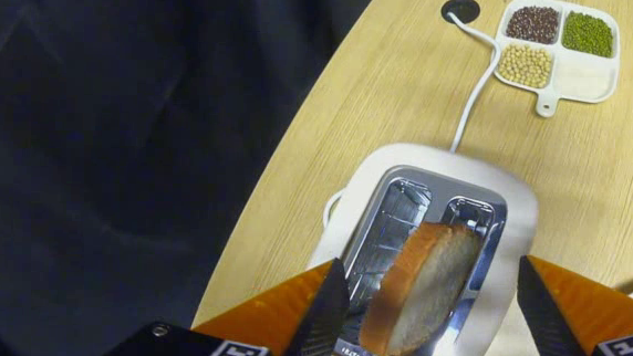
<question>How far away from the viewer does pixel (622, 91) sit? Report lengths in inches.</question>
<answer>approximately 11.5 in</answer>
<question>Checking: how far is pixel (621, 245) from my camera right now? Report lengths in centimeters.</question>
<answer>approximately 26.4 cm</answer>
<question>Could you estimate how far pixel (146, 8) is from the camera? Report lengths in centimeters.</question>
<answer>approximately 57.3 cm</answer>
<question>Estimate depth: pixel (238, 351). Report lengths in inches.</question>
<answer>approximately 3.4 in</answer>
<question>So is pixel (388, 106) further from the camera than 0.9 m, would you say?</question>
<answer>no</answer>
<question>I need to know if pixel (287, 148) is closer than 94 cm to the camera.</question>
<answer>yes</answer>
